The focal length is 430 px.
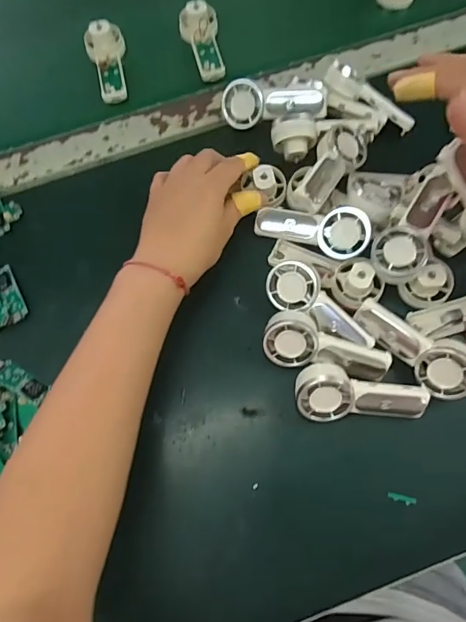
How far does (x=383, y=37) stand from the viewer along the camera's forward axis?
17.44 inches

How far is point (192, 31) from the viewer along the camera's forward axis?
1.445ft

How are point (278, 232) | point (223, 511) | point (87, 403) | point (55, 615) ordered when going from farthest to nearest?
point (223, 511) > point (278, 232) > point (87, 403) > point (55, 615)

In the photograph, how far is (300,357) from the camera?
12.64 inches

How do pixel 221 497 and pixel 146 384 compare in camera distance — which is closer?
pixel 146 384

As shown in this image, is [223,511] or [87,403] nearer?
[87,403]

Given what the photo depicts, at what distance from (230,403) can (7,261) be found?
0.23 meters

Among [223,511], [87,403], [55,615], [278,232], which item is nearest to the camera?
[55,615]

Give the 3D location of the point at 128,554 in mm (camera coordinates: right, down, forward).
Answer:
(-85, 200, 352)

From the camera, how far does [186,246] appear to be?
309 mm

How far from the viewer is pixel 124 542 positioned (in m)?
0.35

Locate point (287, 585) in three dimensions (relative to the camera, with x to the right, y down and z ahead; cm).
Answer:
(5.0, 25.0, 39.1)

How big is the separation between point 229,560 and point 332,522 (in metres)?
0.10

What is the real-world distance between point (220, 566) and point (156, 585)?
0.06 meters

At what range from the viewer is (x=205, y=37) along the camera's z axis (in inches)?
17.26

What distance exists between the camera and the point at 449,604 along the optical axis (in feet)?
1.32

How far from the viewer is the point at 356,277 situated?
0.33m

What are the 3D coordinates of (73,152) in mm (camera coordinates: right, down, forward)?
(-150, -150, 405)

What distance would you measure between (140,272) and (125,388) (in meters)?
0.08

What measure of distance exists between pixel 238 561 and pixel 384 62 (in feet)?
1.64

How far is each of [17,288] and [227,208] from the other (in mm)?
187

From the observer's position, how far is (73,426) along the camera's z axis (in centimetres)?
25.0

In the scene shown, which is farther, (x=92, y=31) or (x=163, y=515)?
(x=92, y=31)
